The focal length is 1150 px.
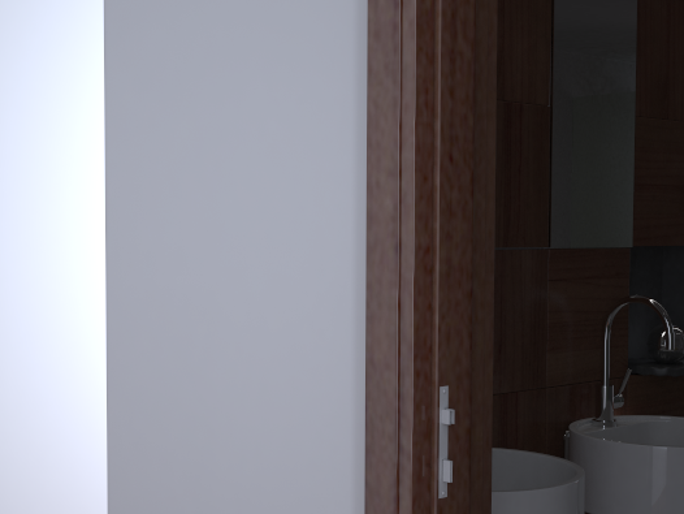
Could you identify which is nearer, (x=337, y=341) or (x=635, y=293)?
(x=337, y=341)

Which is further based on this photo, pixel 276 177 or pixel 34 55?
pixel 34 55

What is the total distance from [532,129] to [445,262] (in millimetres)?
1251

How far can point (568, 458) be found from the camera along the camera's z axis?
2.59 meters

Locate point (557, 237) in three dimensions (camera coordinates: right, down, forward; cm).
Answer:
(49, -4, 263)

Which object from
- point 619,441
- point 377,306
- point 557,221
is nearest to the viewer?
point 377,306

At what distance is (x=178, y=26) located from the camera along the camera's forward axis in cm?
183

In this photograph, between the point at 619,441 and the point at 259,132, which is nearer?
the point at 259,132

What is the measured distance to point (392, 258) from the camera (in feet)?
4.57

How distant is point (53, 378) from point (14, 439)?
0.83ft

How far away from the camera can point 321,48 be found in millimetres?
1568

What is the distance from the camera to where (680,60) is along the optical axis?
2.96 metres

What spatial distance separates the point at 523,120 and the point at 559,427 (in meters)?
0.71

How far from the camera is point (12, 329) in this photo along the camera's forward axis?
156 inches

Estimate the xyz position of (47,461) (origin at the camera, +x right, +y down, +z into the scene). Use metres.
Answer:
(-1.04, 0.72, 4.06)

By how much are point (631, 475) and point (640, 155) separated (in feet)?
2.77

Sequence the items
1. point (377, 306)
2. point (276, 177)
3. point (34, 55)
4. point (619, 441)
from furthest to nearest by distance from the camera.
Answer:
point (34, 55)
point (619, 441)
point (276, 177)
point (377, 306)

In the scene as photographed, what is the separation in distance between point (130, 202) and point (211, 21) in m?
0.36

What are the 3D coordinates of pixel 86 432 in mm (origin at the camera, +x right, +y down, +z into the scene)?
(-928, 638, 4159)

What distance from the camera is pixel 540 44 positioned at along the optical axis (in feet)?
8.47

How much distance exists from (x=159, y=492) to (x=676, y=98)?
1752mm

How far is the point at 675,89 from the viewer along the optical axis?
294 cm

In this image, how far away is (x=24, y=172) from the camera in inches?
157
